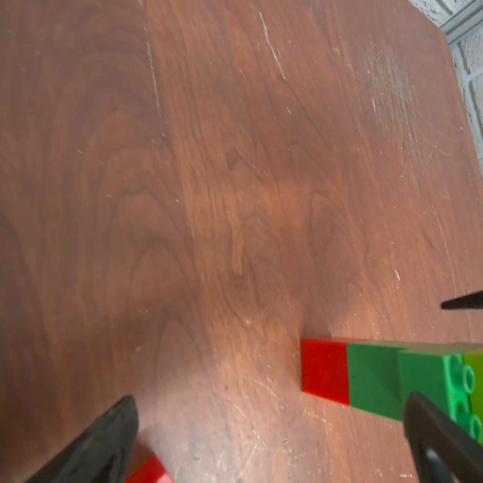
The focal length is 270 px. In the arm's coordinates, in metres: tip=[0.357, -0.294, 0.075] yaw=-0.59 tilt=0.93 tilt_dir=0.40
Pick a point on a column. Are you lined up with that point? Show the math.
Column: pixel (433, 384)
Going straight down, the gripper lands at: (206, 378)
Error right in the picture ≈ 0.052 m
Error up in the picture ≈ 0.003 m
Picture right, in the arm's axes = (cos(yaw), sin(yaw)) = (cos(-0.59), sin(-0.59)) = (0.831, -0.556)
Picture up, in the arm's axes = (-sin(yaw), cos(yaw)) = (0.556, 0.831)
Move = error right · picture right + error up · picture up = 0.052 · (0.831, -0.556) + 0.003 · (0.556, 0.831) = (0.045, -0.026) m
Goal = tip + move = (0.357, -0.294) + (0.045, -0.026) = (0.402, -0.320) m
Length of the move = √(0.045² + (-0.026)²) = 0.052 m
Lined up (within 0.02 m)? 0.052 ≥ 0.02, so no
